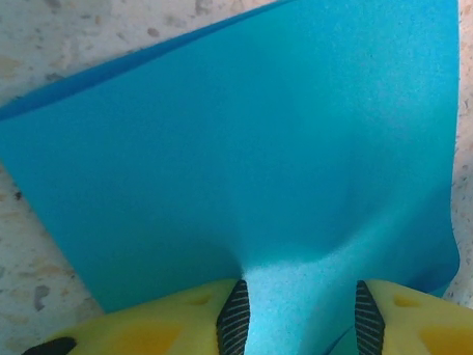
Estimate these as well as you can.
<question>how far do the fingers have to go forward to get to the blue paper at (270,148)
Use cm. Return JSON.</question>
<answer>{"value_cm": 0.6}</answer>
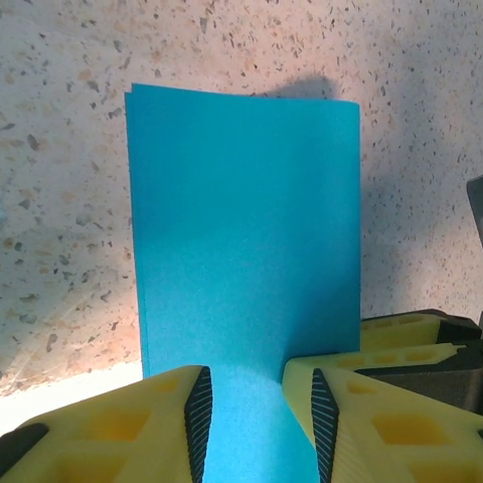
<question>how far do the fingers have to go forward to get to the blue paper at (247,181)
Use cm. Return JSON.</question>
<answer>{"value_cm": 6.3}</answer>
